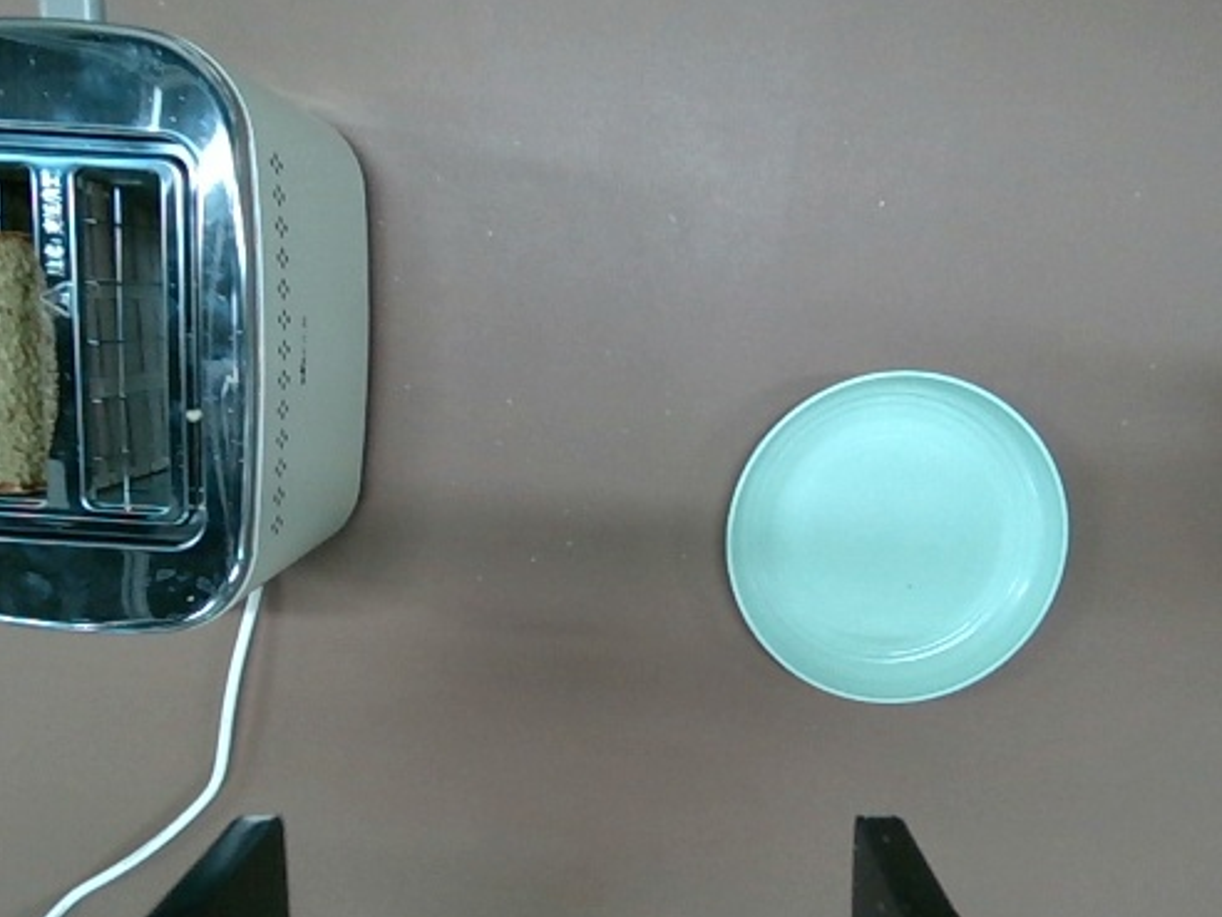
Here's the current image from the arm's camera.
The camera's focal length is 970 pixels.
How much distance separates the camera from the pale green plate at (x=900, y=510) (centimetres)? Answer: 57.4 cm
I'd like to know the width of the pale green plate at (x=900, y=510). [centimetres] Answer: 19.8 cm
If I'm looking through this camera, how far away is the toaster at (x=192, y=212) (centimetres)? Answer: 37.9 cm
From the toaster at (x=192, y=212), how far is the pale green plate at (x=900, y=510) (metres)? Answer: 0.406 m
